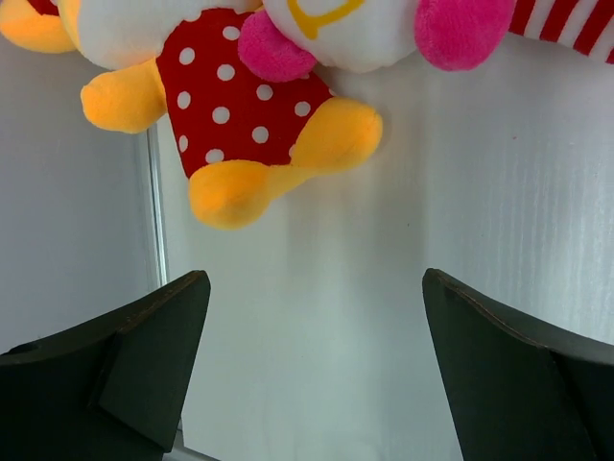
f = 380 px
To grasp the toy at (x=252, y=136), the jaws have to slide left.
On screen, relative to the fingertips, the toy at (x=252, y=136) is higher.
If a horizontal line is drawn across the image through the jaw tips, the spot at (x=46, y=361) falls below it.
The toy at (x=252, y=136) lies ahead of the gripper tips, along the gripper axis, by 6 centimeters.
